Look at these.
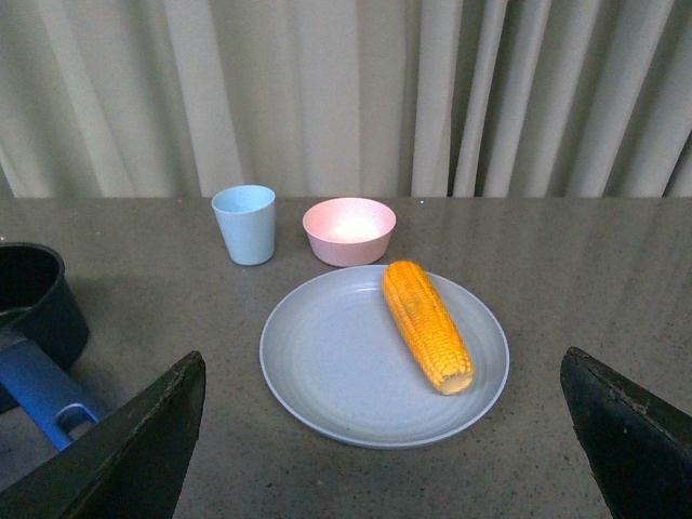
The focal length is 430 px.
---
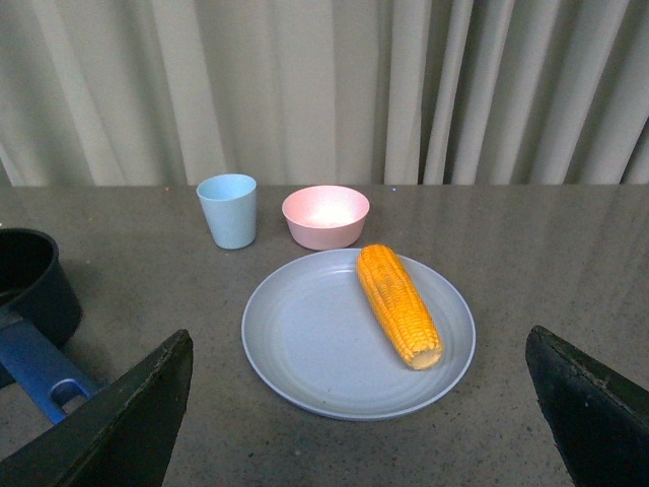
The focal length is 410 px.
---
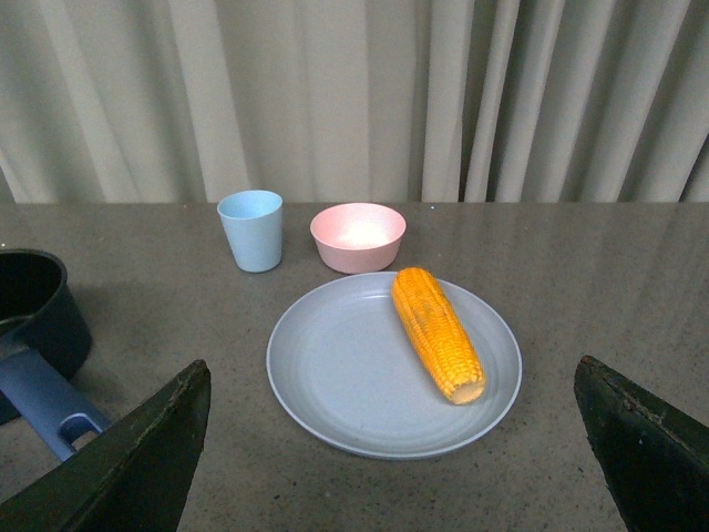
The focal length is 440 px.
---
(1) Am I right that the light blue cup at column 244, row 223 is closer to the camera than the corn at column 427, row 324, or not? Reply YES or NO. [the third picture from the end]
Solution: NO
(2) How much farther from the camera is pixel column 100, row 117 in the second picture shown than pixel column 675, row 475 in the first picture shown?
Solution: 0.583m
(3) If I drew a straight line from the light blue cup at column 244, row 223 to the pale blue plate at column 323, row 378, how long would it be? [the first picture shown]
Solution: 0.215m
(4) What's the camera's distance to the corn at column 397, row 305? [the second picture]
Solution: 0.384m
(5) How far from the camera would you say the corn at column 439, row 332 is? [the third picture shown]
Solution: 0.384m
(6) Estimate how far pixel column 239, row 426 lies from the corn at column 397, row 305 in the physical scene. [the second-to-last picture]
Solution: 0.175m
